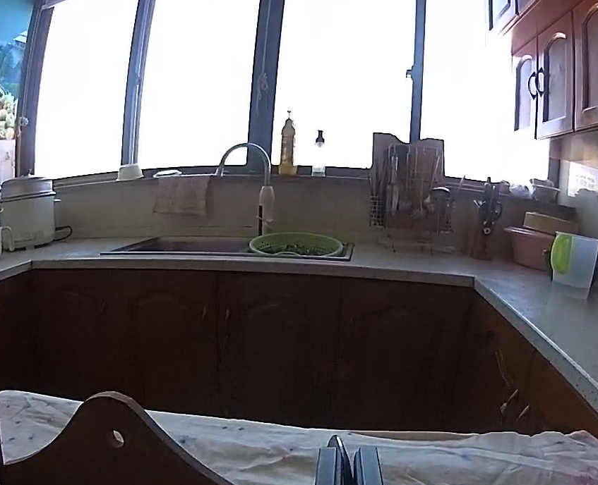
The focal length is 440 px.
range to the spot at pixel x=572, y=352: 54.0 cm
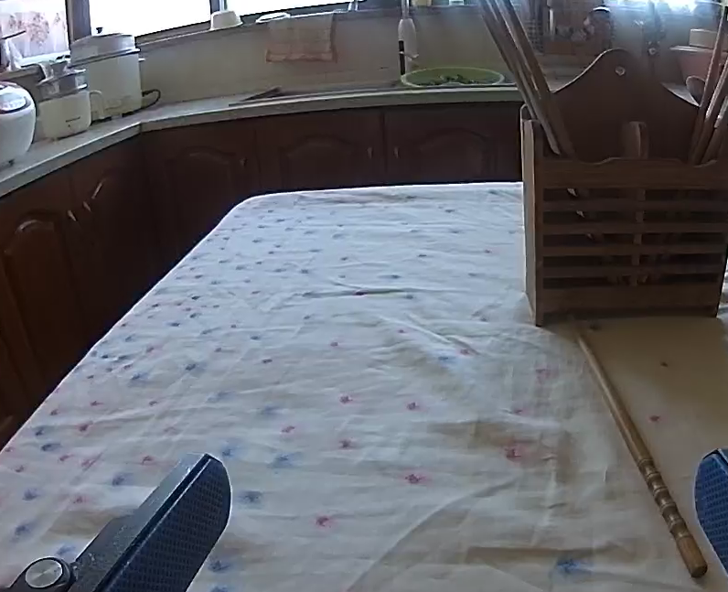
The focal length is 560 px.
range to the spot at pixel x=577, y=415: 27.8 cm
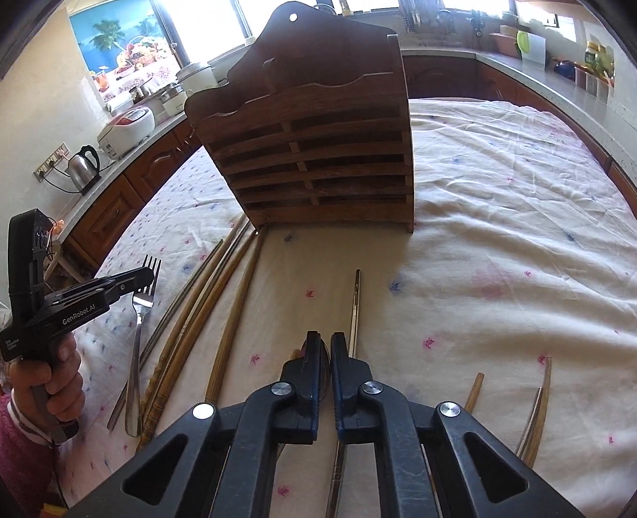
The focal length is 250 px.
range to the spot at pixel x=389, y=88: 10.6 cm
